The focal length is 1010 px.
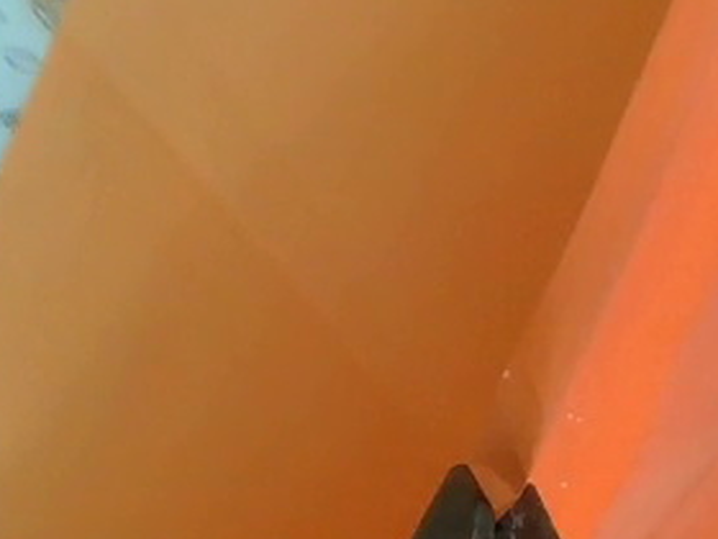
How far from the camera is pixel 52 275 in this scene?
280 mm

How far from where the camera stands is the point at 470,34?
0.268 m

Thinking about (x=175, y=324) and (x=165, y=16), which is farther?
(x=175, y=324)

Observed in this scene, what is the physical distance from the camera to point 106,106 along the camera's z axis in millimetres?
265

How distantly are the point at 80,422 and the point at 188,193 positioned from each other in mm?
76

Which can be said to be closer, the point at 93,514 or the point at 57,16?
the point at 57,16

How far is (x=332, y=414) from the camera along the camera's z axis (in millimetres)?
307

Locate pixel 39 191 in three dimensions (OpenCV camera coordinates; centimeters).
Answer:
(-8.0, -1.9, 27.1)

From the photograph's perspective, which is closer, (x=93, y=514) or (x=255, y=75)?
(x=255, y=75)

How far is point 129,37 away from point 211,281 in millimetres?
67

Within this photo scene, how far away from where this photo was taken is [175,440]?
30.4cm

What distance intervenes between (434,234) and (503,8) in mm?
64

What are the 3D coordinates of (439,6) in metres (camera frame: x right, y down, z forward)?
(0.021, -0.067, 0.264)

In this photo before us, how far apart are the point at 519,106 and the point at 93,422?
15.1 cm

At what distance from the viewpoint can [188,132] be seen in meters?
0.269

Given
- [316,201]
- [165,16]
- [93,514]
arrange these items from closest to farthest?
[165,16], [316,201], [93,514]

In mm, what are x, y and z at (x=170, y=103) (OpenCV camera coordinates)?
(-47, -41, 266)

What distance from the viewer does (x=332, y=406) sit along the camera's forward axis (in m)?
0.306

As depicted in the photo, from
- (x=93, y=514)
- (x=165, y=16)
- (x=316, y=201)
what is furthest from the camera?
(x=93, y=514)

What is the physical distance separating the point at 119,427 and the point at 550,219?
0.140 metres

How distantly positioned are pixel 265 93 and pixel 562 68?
0.080 metres

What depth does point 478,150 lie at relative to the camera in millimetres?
281

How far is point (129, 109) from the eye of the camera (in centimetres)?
26.5
